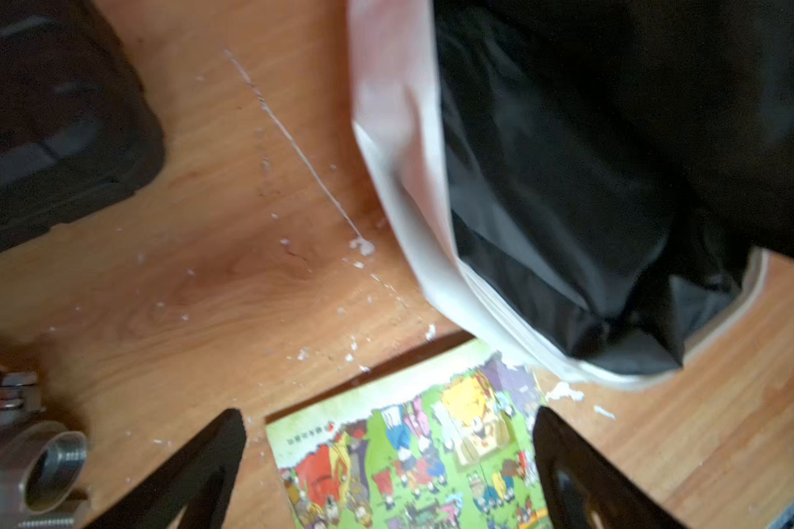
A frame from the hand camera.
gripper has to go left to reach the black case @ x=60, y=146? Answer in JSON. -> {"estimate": true}
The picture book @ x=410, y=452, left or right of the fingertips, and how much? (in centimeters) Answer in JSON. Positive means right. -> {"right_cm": 1.9}
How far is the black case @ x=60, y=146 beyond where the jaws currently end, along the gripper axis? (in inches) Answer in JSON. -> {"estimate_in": 3.4}
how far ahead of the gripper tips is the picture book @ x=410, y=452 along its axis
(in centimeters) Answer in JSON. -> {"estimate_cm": 6.5}
